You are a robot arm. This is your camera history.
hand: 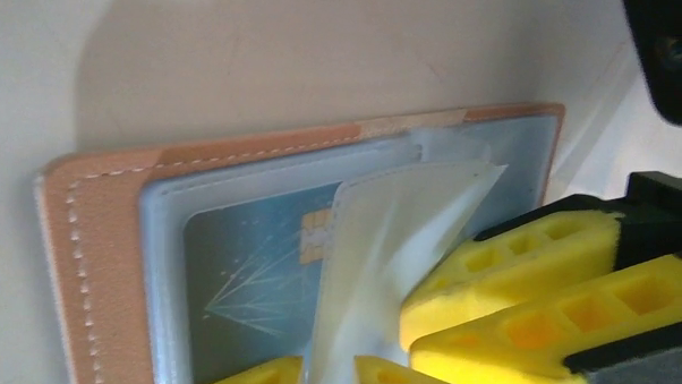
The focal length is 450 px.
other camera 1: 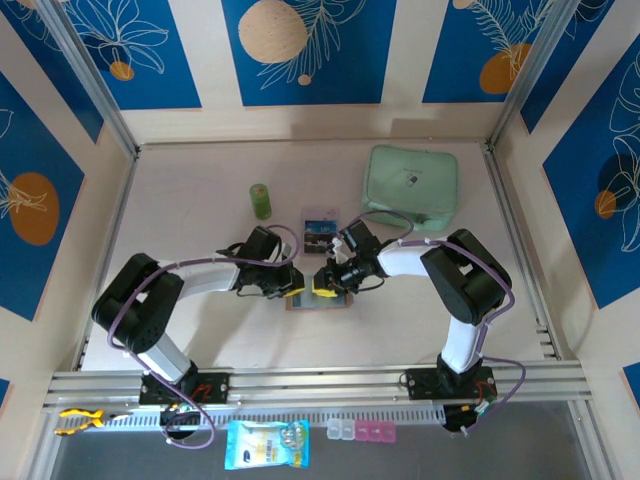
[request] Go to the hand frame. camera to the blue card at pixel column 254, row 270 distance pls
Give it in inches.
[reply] 3.3 inches.
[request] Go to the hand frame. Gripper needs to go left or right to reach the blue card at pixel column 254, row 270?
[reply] Left.
